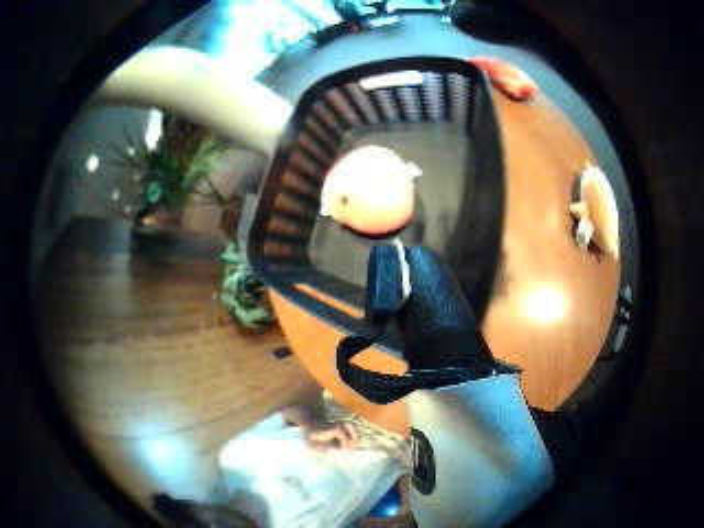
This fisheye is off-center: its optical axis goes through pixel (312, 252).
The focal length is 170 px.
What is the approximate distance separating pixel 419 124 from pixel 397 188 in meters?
0.165

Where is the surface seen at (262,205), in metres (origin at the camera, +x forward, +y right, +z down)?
(0.259, -0.078, -0.074)

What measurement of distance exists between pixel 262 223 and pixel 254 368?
746 millimetres

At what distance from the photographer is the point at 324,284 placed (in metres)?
0.237

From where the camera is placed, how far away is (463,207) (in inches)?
6.88

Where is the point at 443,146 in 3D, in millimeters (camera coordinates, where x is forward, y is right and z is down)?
(191, 200, -164)

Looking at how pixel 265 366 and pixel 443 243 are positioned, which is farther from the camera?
pixel 265 366

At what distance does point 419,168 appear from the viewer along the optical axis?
218mm

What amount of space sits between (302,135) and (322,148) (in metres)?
0.050

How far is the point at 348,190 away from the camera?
21.9 cm

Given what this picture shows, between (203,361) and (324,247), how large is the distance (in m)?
0.761

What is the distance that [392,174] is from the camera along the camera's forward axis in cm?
18.8

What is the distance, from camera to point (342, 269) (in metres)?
0.287

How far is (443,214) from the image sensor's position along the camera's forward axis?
0.634 feet

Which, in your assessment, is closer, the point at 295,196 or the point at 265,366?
the point at 295,196

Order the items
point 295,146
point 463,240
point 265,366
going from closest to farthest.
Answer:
point 463,240 < point 295,146 < point 265,366

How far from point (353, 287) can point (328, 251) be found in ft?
0.281

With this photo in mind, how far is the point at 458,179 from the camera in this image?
17.8 centimetres

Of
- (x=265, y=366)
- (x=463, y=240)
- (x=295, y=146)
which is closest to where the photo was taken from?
(x=463, y=240)

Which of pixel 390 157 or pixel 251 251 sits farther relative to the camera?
pixel 251 251

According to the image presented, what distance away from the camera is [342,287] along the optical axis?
0.243 m

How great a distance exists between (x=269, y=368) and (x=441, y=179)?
0.928 metres

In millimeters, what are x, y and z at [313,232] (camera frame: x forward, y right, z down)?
(339, 2, -41)
